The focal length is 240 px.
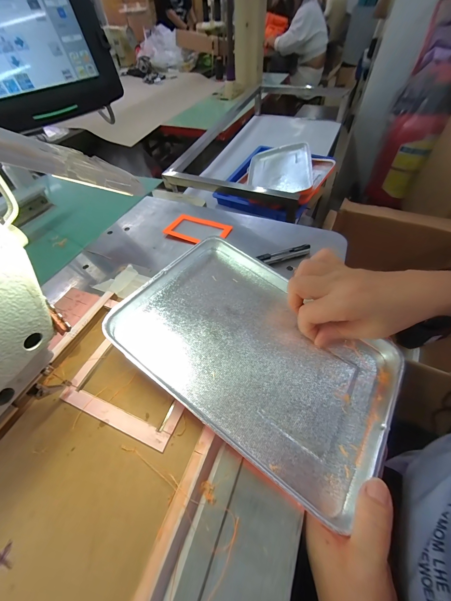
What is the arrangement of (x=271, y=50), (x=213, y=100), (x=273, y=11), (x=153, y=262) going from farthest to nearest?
1. (x=271, y=50)
2. (x=273, y=11)
3. (x=213, y=100)
4. (x=153, y=262)

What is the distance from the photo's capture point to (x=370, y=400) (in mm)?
230

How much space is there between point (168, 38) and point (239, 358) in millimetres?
2311

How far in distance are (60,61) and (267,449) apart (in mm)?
474

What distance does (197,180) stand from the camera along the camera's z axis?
65.0 cm

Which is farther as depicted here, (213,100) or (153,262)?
(213,100)

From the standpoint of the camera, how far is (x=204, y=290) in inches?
10.92

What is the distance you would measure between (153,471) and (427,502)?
244 mm

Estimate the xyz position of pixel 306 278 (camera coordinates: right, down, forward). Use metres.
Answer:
(0.082, -0.023, 0.242)

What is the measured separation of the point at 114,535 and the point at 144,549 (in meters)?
0.03

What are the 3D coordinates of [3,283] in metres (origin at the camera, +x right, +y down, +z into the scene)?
(-0.113, -0.009, 0.121)

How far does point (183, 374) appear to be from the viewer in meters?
0.22

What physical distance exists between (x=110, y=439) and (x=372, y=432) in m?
0.24

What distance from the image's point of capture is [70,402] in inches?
9.32

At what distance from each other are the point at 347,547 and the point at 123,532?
0.16 meters

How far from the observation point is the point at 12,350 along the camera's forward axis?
0.14 metres

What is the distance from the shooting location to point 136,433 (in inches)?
8.52

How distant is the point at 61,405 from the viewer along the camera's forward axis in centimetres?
23.6

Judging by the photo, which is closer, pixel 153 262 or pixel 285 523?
pixel 285 523

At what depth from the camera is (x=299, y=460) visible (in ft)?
0.64

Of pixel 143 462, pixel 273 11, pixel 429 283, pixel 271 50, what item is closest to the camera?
pixel 143 462

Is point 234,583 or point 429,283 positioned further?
point 429,283

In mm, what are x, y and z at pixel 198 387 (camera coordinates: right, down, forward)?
(-24, 79, 215)
